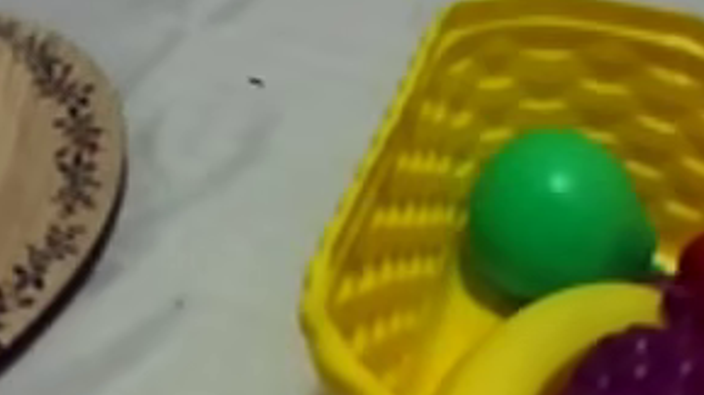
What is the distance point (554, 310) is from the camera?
1.063 feet

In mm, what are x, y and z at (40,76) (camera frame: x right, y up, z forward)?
(-155, 61, 452)

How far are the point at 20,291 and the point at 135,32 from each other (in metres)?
0.20

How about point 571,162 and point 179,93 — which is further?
point 179,93

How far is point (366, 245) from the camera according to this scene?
0.27 m

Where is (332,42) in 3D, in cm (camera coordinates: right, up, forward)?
(-1.1, 8.4, 50.9)

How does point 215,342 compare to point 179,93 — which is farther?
point 179,93

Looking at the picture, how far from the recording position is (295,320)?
35.9 cm

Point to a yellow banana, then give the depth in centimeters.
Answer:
(522, 362), 30.7 centimeters

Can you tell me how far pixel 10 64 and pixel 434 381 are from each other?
0.903ft

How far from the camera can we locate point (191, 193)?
0.41 metres

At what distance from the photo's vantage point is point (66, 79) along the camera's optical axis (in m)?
0.45

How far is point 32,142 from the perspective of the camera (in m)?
0.42

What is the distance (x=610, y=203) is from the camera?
1.130 ft

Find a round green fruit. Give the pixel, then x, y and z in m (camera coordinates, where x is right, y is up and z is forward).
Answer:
(556, 213), at (0.074, -0.005, 0.338)

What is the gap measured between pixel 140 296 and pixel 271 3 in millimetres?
233

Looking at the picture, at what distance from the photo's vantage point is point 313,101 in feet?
1.53

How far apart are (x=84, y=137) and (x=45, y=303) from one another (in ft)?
0.33

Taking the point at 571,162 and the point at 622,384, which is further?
the point at 571,162
